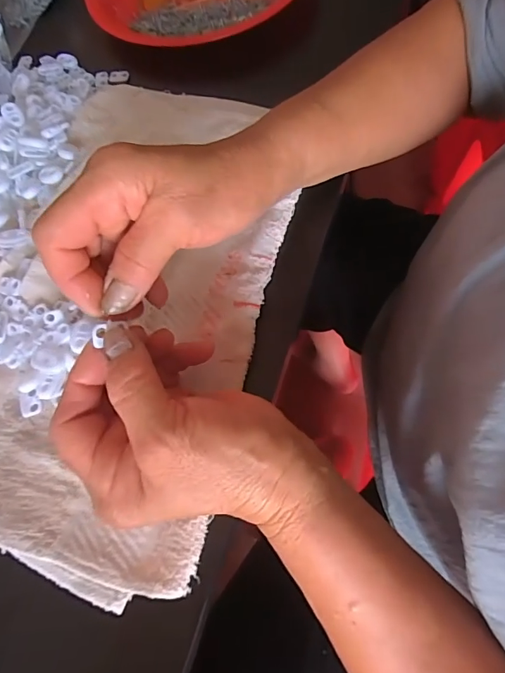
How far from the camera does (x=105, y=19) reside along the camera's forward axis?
1.246 ft

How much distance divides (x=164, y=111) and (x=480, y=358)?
31.2 cm

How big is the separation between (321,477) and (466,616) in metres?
0.113

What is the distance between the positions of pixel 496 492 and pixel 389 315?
18.9 cm

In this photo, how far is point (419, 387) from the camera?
28.5 centimetres

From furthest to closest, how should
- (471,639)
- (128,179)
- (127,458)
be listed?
(471,639) → (127,458) → (128,179)

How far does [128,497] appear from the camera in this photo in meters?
0.208

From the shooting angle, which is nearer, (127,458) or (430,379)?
(127,458)

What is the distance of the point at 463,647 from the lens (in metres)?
0.228

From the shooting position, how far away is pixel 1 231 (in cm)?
32.8

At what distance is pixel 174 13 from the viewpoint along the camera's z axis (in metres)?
0.391

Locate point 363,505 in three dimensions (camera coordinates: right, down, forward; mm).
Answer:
(65, 93, 257)

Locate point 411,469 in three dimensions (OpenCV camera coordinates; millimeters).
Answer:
(112, 89, 307)

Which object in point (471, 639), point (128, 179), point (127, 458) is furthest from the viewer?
point (471, 639)

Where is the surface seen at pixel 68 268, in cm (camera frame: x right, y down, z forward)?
(-8.6, -3.4, 21.2)

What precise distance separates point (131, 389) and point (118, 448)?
0.029m

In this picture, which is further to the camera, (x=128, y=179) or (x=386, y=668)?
(x=386, y=668)

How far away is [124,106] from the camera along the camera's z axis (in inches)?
14.38

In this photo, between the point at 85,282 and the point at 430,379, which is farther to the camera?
the point at 430,379

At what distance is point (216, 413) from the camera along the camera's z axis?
0.217 metres

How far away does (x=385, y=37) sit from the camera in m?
0.272

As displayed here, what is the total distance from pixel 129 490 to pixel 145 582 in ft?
0.250
